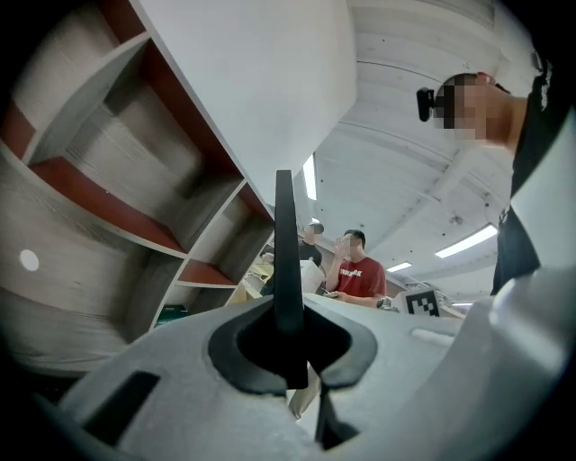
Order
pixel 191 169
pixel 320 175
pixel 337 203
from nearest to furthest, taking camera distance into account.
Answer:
pixel 191 169 → pixel 320 175 → pixel 337 203

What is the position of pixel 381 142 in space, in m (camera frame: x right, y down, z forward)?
(1.145, -1.059, 1.318)

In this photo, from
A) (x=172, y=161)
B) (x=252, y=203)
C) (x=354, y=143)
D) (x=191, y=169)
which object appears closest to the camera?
(x=172, y=161)

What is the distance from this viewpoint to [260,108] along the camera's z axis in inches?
13.69

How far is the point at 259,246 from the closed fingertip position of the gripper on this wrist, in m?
0.400

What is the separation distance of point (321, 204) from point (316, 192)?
112.5 centimetres

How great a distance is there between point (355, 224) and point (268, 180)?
3282 millimetres

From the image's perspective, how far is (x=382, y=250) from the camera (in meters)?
3.476

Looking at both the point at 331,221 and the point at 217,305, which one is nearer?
the point at 217,305

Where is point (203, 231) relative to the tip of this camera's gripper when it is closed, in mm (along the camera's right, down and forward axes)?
(-182, -46, 144)

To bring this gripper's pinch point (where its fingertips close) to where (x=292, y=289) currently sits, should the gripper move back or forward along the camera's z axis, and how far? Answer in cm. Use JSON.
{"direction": "back", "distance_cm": 2.8}

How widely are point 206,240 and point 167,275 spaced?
19.2 centimetres

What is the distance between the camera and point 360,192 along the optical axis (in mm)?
2275

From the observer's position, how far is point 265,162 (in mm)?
494

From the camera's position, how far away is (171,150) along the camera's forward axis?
220 millimetres

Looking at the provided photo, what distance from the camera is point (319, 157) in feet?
6.940

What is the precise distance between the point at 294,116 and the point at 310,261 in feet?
3.888

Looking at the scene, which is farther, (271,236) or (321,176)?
(321,176)

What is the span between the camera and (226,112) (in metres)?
0.274

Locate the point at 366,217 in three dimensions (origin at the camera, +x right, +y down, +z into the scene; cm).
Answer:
(174.4, -24.5, 277.1)

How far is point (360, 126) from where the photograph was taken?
1.299 metres

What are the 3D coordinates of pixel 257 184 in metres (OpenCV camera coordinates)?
(-0.120, -0.176, 0.516)

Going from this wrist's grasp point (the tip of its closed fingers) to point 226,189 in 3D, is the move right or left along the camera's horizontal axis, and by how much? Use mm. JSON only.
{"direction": "left", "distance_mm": 147}

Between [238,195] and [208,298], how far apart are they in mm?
410

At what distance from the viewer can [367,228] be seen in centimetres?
307.6

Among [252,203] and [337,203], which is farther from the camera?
[337,203]

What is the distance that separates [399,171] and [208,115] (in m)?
2.185
